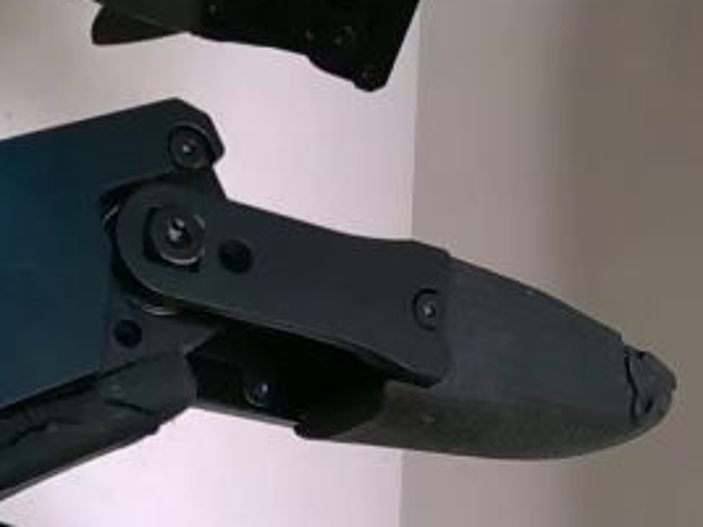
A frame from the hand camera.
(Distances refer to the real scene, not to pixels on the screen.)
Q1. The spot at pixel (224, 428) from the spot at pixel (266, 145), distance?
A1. 16.3 cm

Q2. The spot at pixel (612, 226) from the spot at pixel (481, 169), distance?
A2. 15.2 cm

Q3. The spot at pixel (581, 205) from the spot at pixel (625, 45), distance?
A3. 20.8 cm

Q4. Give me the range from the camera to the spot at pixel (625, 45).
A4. 114.6 cm

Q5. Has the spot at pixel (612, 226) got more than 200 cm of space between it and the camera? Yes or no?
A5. no

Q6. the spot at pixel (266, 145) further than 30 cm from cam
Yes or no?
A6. yes

